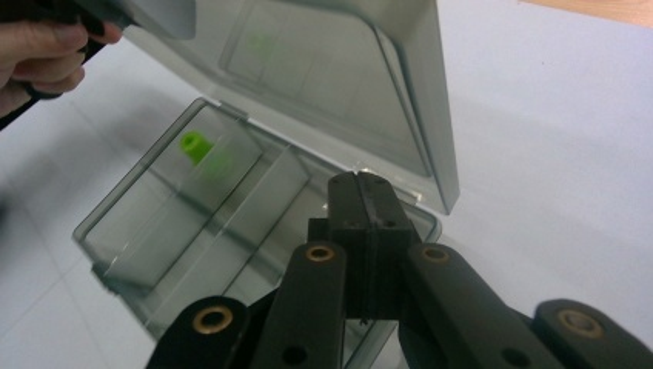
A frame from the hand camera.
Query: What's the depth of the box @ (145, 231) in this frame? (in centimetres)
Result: 20.8 centimetres
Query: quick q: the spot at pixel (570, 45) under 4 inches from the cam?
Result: no
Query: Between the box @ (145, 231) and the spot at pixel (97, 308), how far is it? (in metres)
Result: 0.084 metres
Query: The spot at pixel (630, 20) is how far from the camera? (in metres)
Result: 0.248 metres
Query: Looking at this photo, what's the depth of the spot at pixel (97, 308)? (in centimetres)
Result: 23.9 centimetres
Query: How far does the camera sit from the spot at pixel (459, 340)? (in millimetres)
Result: 51 millimetres
